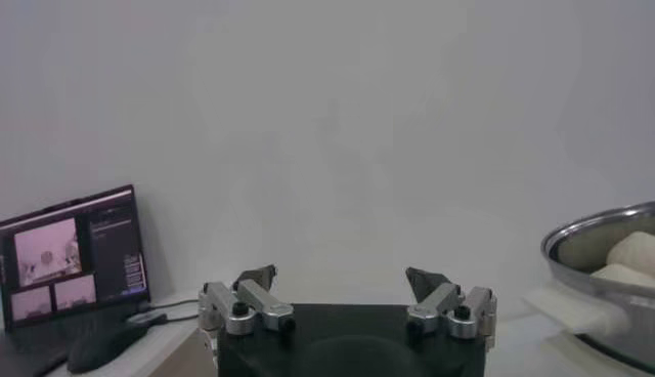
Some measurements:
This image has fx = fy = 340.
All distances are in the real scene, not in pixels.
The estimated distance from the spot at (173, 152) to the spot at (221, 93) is 163 millimetres.
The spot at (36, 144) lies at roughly 754 millimetres from the camera.
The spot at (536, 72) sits 623 millimetres from the camera.
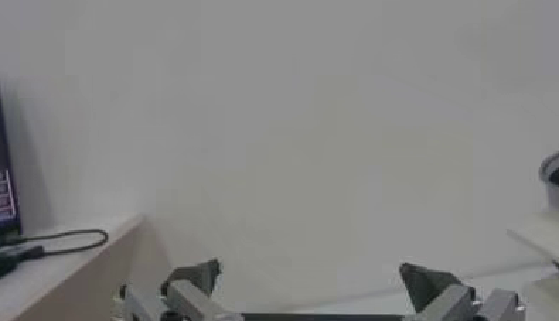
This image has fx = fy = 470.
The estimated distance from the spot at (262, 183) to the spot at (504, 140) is 363 millimetres.
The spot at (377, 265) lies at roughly 716 millimetres from the camera.
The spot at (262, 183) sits 717 millimetres from the camera.
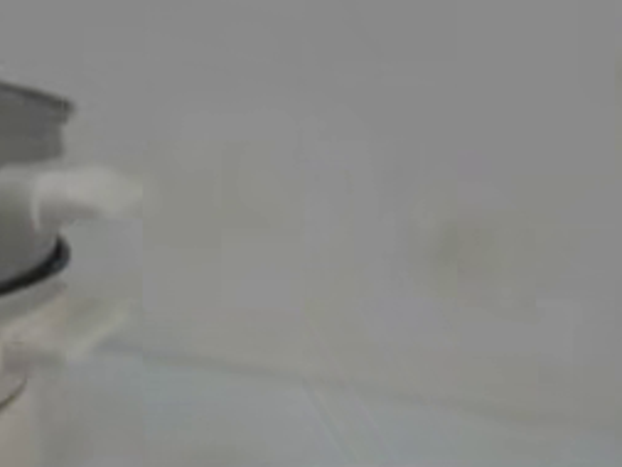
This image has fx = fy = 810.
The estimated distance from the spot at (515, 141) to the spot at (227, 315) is 281 millimetres.
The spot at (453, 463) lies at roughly 577 millimetres from the camera.
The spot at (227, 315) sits 702 millimetres from the camera.
